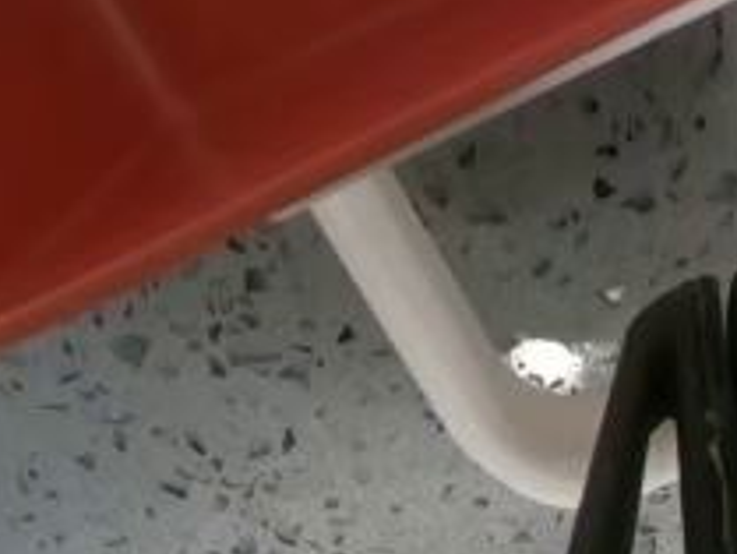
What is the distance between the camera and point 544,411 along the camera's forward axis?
0.488 feet

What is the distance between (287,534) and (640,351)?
0.231ft

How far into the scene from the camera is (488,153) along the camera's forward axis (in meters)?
0.145

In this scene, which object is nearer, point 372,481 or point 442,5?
point 442,5

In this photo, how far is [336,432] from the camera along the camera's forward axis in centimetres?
16.0

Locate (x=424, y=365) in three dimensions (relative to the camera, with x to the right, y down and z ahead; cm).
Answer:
(0.8, 1.1, 14.5)

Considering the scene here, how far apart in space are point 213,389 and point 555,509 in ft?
0.164

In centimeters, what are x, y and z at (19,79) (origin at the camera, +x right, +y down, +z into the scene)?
(-3.6, -2.1, 13.8)

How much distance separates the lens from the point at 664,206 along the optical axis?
0.144 meters

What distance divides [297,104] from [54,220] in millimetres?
29

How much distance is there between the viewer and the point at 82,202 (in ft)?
0.456

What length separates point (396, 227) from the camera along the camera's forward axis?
14.3 cm

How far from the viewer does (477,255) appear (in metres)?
0.149

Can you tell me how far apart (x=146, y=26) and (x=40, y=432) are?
56mm

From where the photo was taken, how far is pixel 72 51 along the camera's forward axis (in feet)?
0.477

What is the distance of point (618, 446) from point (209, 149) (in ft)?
0.209

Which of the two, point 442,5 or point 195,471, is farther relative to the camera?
point 195,471

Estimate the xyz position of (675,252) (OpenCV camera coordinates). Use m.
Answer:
(0.040, -0.003, 0.146)

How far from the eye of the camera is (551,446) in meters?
0.148
